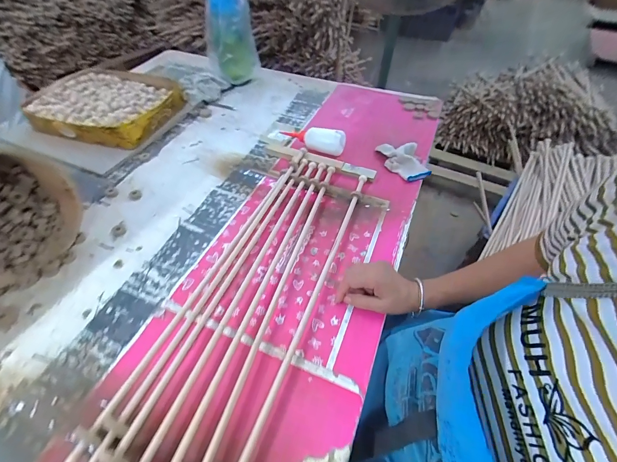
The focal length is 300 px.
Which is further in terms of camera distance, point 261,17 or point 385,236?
point 261,17

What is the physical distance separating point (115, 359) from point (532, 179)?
126.8cm

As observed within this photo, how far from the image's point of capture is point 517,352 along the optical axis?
0.779 feet

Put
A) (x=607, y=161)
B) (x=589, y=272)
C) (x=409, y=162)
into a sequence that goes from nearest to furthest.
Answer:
(x=589, y=272)
(x=409, y=162)
(x=607, y=161)

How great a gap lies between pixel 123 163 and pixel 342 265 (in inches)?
23.97

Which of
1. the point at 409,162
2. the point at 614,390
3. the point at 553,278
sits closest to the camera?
the point at 614,390

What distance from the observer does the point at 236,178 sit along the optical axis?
0.710 m

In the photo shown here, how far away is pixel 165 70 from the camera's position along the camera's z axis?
1121 millimetres

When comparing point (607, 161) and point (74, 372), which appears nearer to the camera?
point (74, 372)

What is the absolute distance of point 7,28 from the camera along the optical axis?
169.4cm

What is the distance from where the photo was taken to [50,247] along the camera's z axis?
55.4 cm

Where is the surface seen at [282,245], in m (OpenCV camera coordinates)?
(-0.051, 0.028, 0.584)

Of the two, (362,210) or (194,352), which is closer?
(194,352)

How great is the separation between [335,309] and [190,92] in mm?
792

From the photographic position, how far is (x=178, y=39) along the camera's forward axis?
4.992ft

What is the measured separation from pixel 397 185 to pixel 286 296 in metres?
0.375

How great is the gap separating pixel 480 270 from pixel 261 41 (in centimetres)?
144.9

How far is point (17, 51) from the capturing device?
1751 millimetres

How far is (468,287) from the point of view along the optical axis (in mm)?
447

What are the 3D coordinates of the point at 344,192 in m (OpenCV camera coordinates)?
(0.082, -0.087, 0.669)

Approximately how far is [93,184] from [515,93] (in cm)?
182.4

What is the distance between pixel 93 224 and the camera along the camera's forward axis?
0.618m

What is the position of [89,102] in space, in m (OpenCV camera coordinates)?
(-0.636, -0.374, 0.860)
